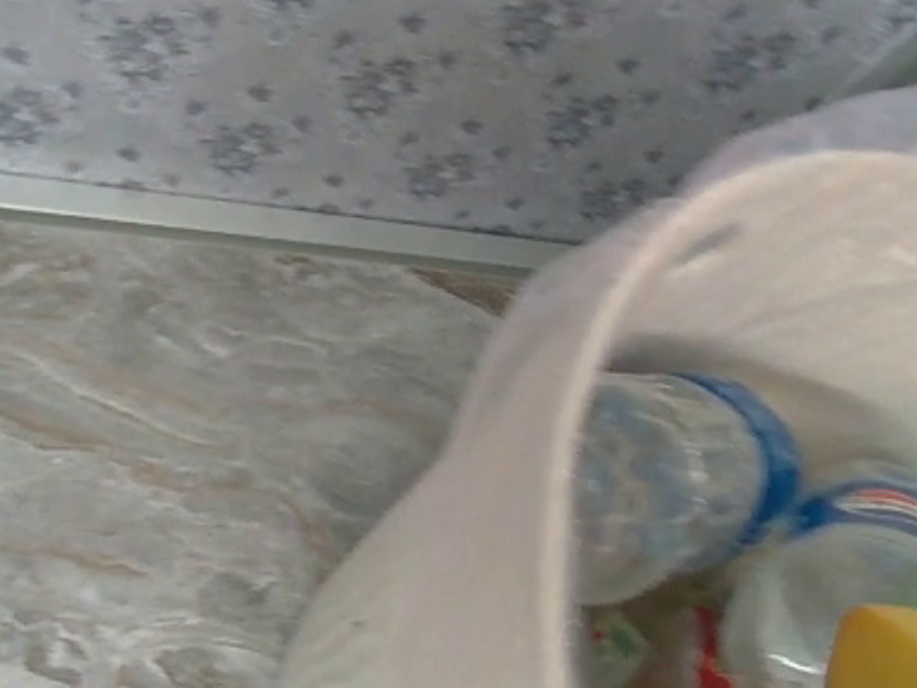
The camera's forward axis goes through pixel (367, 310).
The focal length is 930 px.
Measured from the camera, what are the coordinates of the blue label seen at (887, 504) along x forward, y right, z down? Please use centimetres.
(26.0, 14.8, 5.5)

